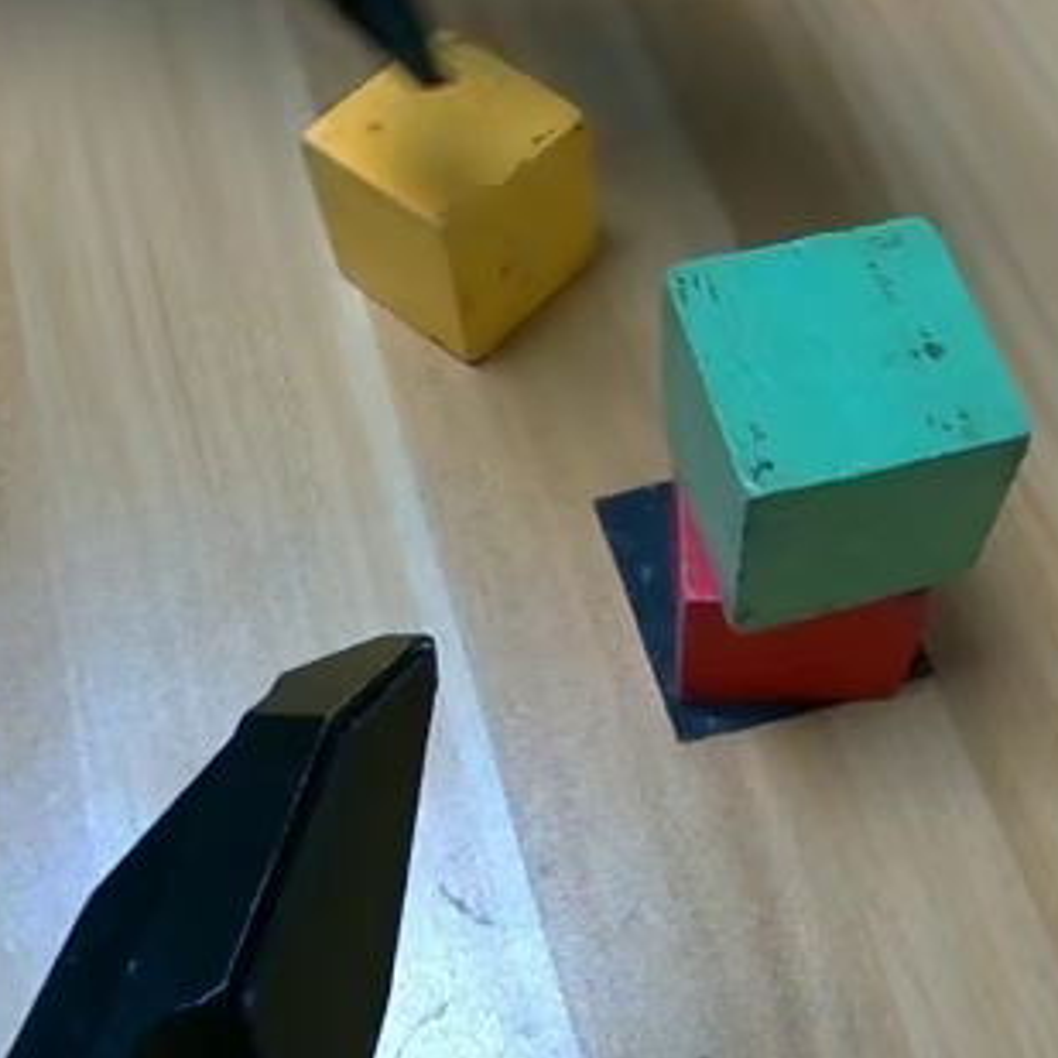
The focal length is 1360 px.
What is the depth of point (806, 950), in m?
0.233
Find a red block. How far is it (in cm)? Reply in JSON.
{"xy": [840, 655], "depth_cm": 23.9}
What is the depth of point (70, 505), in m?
0.265
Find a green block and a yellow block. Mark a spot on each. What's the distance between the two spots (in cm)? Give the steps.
Green block: at (840, 398), depth ≈ 19.0 cm
Yellow block: at (453, 186), depth ≈ 25.8 cm
Gap in the image plane ≈ 8.5 cm
Depth gap = 25.8 − 19.0 = 6.8 cm
Distance = √(gap in the image plane² + depth gap²) = √(8.5² + 6.8²) = 10.9 cm
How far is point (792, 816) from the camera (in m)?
0.244
